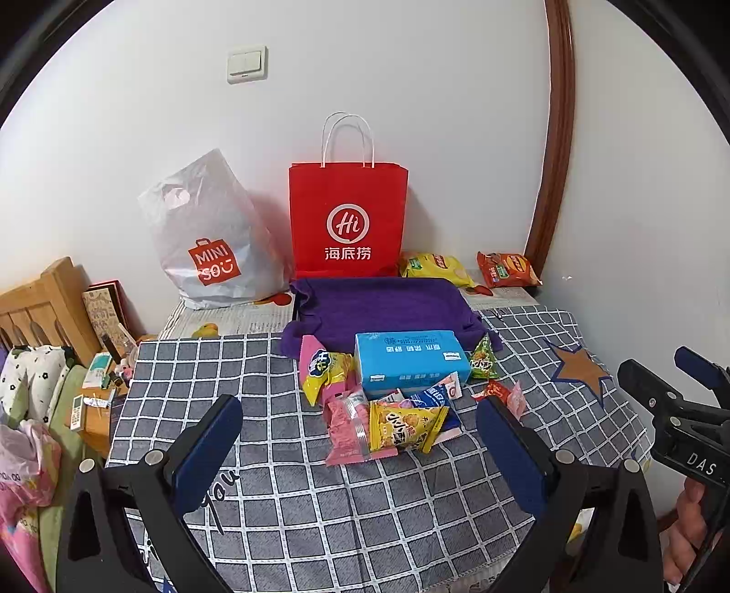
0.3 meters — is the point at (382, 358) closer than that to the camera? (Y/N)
N.
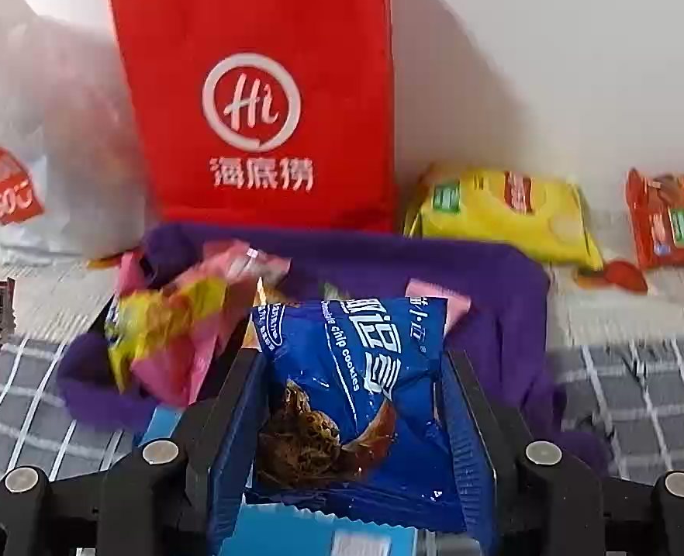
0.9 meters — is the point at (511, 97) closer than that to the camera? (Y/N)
Y.
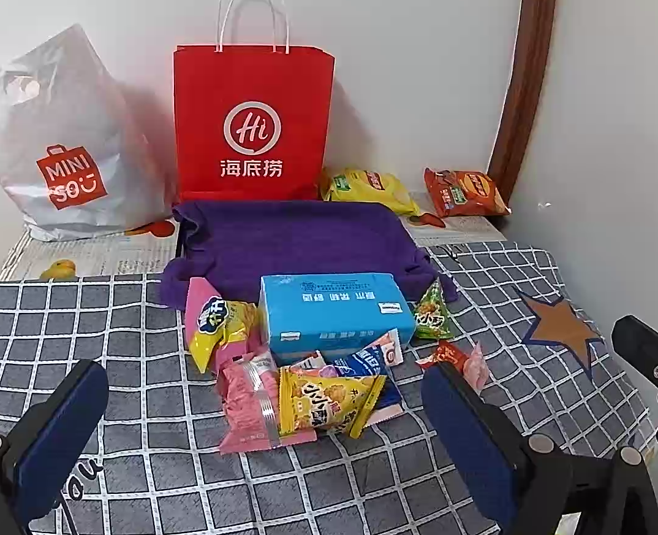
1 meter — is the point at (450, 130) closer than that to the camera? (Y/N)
Y.
